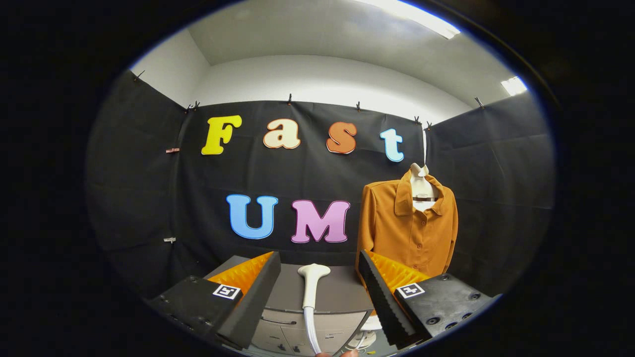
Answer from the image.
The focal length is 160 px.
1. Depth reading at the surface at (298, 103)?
100.8 cm
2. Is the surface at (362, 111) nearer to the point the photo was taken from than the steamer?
no
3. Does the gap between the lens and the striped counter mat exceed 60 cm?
There isn't a striped counter mat in this view.
